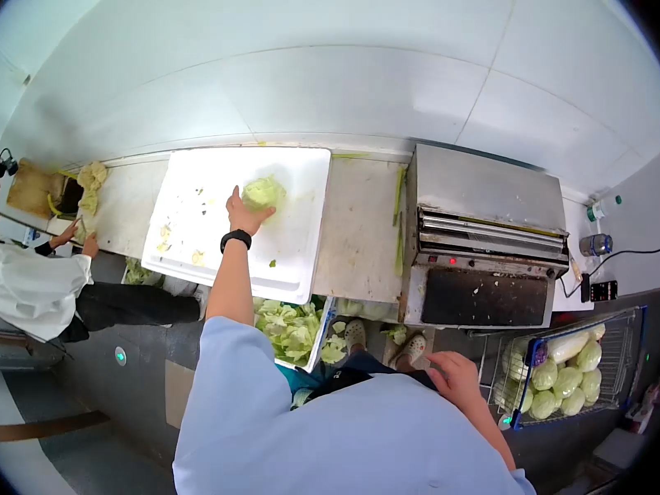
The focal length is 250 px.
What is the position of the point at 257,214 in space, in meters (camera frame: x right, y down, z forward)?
(-0.169, -0.076, 0.571)

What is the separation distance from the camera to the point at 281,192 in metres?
0.671

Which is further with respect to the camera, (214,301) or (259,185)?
(259,185)

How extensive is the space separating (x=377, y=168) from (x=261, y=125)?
375mm

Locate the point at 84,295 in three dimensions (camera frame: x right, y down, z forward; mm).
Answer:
(-930, 195, 610)

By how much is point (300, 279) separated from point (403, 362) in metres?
0.907

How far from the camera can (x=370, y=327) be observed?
1415 mm

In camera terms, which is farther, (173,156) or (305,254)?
(173,156)

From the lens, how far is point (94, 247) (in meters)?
0.755

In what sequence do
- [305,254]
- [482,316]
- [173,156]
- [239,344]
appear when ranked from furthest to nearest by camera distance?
[173,156] > [305,254] > [482,316] > [239,344]

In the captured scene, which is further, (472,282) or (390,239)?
(390,239)

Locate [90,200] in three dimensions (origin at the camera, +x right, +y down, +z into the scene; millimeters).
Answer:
(-1202, -229, 834)

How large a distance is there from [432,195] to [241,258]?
0.444m

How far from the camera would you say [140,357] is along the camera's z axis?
1.538 meters

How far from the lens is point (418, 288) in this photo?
568 mm

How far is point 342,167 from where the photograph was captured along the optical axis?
759mm

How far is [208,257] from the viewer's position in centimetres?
72.1

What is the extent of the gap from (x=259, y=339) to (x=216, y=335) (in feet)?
0.209

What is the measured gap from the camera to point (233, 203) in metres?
0.596

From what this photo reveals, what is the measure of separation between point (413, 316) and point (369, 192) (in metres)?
0.381

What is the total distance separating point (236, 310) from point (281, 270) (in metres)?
0.285

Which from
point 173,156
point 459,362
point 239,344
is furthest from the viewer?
point 173,156

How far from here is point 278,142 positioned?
73.5 cm
